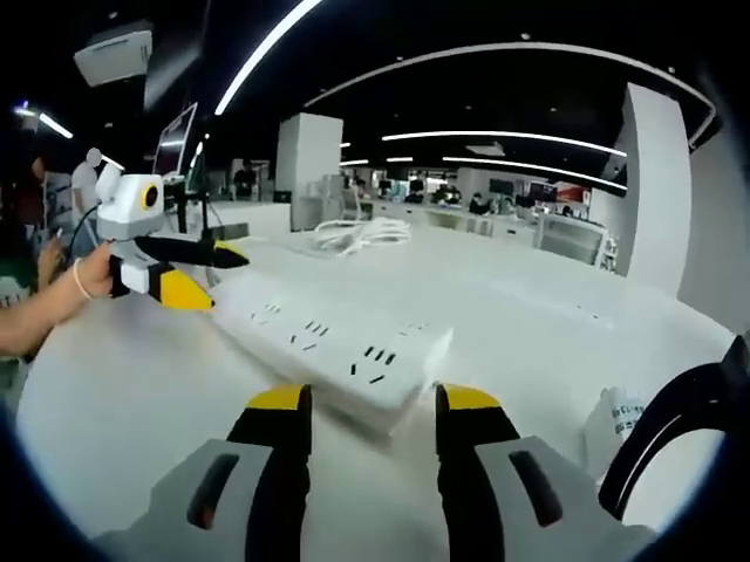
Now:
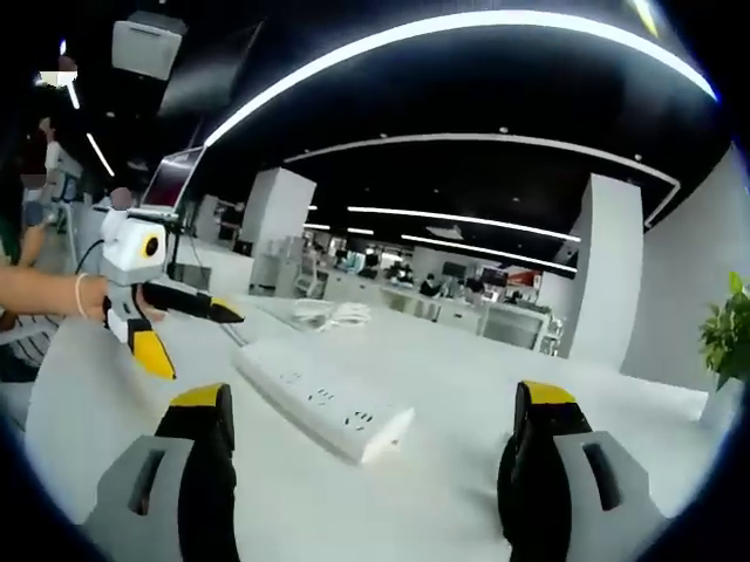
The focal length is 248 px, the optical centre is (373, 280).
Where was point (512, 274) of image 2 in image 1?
[561, 190]
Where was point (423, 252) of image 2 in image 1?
[467, 172]
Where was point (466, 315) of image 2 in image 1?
[520, 231]
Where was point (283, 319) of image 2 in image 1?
[300, 249]
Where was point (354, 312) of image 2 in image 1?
[390, 228]
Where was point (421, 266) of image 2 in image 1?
[467, 186]
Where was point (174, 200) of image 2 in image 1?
[176, 163]
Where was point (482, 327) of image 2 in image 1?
[538, 240]
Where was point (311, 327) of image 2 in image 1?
[337, 251]
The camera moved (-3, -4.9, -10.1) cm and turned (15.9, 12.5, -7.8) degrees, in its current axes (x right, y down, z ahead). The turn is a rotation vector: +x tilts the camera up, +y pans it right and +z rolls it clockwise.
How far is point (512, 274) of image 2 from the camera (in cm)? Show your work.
Match in image 1: (561, 190)
Lens distortion: too large to triangulate
Depth: about 452.0 cm
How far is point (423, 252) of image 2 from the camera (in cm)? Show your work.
Match in image 1: (467, 172)
Lens distortion: too large to triangulate
Depth: about 500.9 cm
